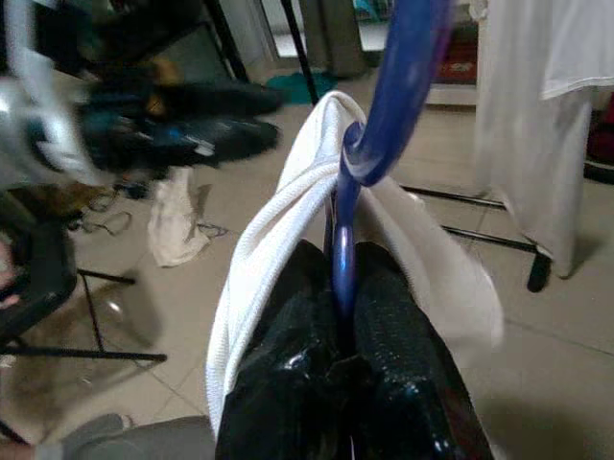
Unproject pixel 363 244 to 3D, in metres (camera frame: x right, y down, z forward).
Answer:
(0.013, 0.004, 0.086)

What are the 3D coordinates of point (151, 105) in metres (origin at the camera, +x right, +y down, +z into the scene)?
(-0.089, -0.069, 0.220)

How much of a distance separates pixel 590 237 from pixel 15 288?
1449 mm

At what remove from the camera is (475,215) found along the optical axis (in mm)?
1132

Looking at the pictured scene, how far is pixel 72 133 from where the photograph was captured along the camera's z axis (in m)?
0.20

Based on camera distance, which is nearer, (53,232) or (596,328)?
(596,328)

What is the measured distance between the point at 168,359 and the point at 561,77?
3.879 ft

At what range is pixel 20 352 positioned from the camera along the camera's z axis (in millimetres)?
938

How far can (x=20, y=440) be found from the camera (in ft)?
3.54

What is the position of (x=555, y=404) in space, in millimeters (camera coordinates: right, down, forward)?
(528, 378, 812)

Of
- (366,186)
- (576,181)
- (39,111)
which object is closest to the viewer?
(366,186)

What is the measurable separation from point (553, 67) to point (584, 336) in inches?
23.12

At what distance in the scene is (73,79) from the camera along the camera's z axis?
20.4 centimetres

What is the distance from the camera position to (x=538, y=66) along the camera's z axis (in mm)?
748

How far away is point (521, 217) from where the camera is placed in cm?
101.2

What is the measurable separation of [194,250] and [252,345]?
144.8 centimetres

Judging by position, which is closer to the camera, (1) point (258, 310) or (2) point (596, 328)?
(1) point (258, 310)

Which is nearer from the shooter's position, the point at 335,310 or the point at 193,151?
the point at 335,310

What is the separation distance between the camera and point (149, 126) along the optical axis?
22.0cm

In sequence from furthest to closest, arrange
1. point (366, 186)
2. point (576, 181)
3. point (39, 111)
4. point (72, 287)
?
point (72, 287), point (576, 181), point (39, 111), point (366, 186)

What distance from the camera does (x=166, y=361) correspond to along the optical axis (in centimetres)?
115.8

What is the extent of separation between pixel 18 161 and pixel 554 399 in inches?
39.31

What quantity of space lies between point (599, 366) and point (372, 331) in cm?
101.4
